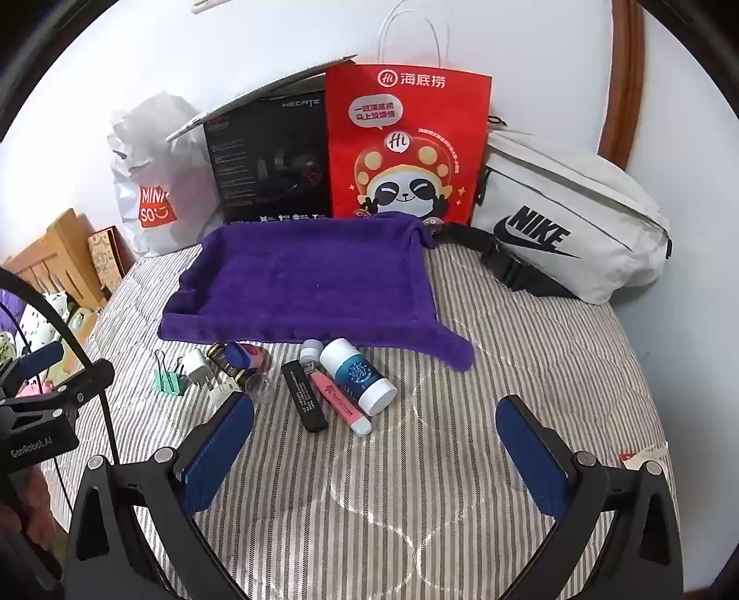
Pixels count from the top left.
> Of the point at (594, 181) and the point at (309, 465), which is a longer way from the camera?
The point at (594, 181), by depth.
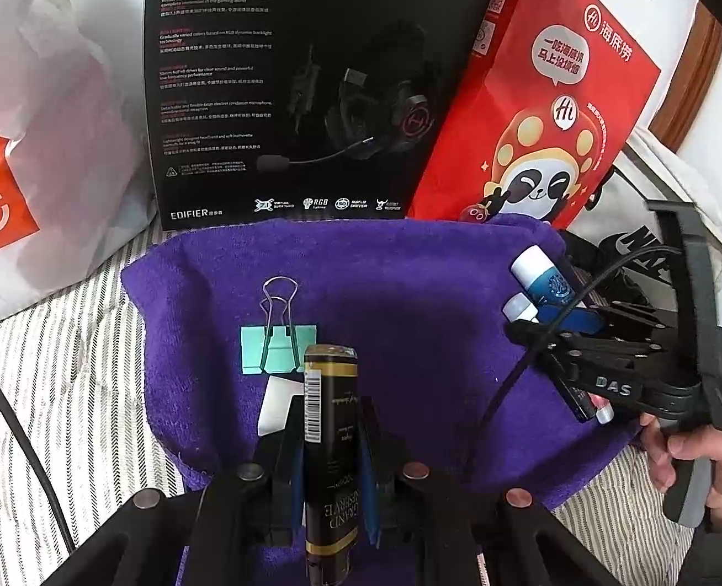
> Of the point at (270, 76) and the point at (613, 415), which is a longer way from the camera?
The point at (613, 415), by depth.
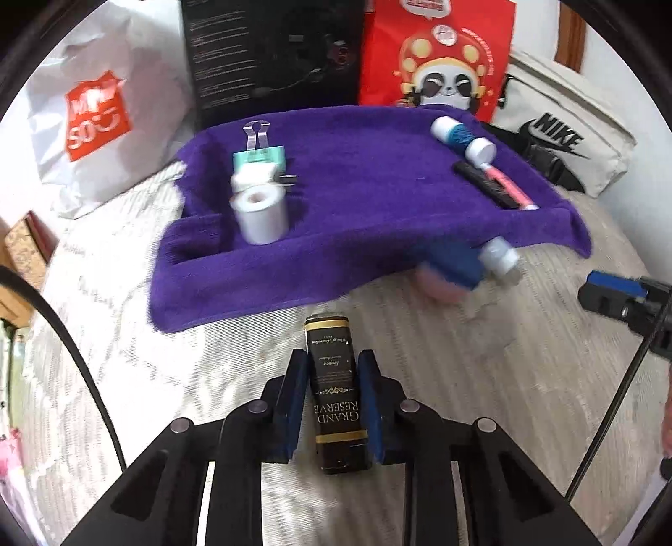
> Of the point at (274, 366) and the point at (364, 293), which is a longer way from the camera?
The point at (364, 293), by depth.
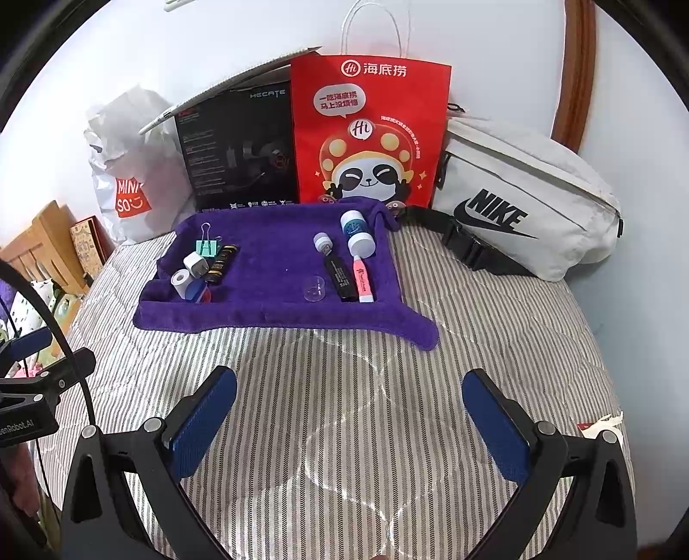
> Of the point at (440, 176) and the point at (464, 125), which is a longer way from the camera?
The point at (440, 176), by depth.
